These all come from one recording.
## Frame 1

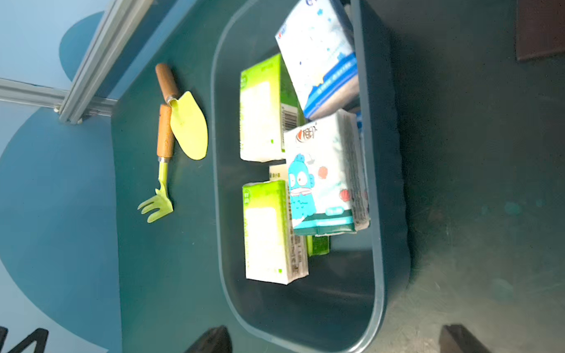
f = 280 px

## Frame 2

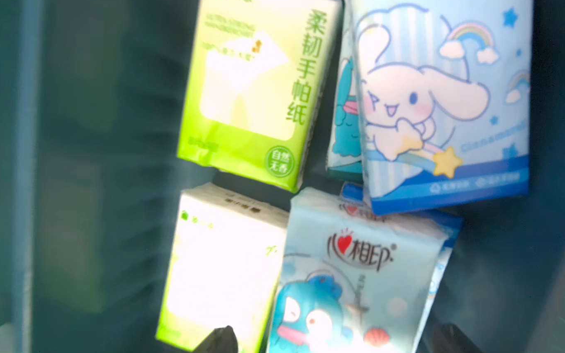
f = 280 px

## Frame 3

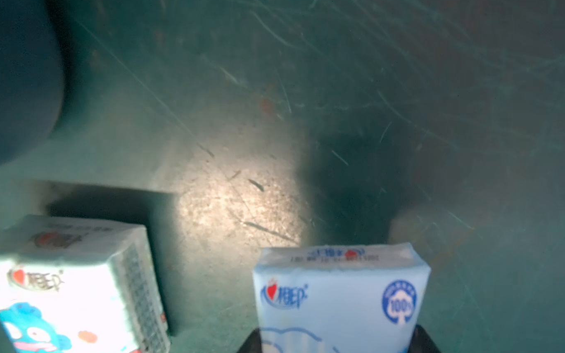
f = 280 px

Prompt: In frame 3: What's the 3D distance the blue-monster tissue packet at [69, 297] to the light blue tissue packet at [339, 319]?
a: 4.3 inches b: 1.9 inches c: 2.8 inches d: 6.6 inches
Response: a

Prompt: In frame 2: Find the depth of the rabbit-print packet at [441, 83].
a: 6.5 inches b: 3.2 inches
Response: b

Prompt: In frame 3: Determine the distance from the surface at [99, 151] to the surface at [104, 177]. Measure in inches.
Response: 0.4 inches

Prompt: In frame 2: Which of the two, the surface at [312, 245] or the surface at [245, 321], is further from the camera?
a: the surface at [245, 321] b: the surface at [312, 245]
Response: a

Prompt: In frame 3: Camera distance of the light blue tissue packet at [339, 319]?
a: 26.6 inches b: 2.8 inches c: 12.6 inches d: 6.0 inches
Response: b

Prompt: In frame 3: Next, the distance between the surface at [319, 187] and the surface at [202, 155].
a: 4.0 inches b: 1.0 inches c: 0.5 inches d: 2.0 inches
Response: d

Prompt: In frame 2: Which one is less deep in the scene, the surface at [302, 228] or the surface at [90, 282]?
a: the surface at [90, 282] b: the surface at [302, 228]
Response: b

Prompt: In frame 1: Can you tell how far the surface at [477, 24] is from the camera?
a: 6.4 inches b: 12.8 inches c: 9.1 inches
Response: a

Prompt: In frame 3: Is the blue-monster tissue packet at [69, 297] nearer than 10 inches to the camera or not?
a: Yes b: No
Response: a

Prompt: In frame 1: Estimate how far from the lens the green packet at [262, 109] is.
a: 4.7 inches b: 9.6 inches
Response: b

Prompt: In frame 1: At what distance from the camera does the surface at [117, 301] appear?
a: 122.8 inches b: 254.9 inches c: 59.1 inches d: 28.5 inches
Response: d

